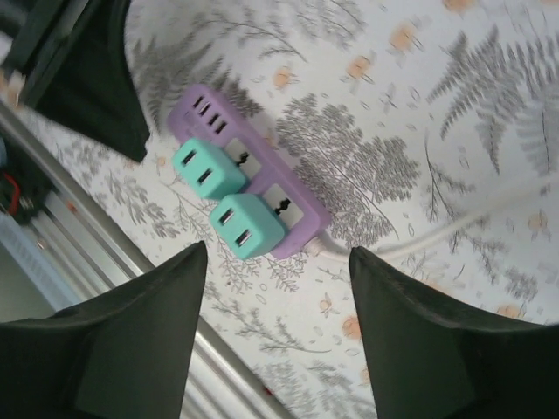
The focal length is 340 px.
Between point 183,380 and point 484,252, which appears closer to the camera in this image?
point 183,380

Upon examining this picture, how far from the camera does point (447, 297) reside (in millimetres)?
89

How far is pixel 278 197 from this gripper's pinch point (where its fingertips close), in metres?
0.112

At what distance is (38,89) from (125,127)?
0.057m

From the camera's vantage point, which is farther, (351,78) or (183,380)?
(351,78)

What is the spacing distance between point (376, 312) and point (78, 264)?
0.385 meters

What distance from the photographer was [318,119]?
0.900ft

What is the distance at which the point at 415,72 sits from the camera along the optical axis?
0.805ft

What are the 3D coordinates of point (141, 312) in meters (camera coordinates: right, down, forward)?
(-0.033, 0.025, 0.081)

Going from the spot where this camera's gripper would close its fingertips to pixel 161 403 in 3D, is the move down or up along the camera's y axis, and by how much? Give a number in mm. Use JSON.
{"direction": "down", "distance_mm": 35}

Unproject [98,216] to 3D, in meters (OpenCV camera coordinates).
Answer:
(-0.200, 0.009, 0.373)

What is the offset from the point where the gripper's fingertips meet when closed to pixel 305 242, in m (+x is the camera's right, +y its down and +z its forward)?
(0.019, 0.006, 0.104)

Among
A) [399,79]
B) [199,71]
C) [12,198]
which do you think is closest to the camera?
[399,79]

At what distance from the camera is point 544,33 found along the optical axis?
21.6cm

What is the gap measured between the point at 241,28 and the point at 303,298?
23.8cm

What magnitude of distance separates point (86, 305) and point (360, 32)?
259 mm

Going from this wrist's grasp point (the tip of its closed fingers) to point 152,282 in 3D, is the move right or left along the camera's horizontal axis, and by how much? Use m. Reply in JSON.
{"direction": "left", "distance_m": 0.035}

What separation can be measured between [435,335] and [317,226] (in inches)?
7.19

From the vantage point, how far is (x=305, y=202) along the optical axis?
25.1cm

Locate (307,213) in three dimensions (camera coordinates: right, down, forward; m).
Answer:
(0.019, 0.004, 0.250)

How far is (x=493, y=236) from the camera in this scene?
23.3cm

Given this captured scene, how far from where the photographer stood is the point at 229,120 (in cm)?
27.0

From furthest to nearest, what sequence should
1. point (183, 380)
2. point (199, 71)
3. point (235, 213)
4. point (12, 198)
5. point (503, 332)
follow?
1. point (12, 198)
2. point (199, 71)
3. point (235, 213)
4. point (183, 380)
5. point (503, 332)

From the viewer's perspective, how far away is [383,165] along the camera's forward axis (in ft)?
0.844

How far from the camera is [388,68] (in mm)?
252

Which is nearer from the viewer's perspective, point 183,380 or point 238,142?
point 183,380

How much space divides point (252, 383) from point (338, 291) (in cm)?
12.3
